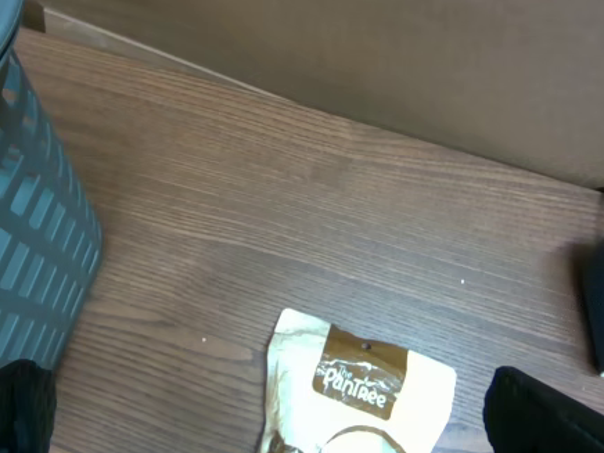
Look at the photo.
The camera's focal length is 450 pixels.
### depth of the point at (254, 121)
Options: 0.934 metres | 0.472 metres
0.472 metres

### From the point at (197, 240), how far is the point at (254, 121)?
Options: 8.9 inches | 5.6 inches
5.6 inches

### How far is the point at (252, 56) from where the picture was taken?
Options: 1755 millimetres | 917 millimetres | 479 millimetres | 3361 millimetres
479 millimetres

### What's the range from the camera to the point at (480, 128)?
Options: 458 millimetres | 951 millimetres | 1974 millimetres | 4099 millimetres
458 millimetres

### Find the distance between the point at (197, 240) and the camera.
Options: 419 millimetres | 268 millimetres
419 millimetres

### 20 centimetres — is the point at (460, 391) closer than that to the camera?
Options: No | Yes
No

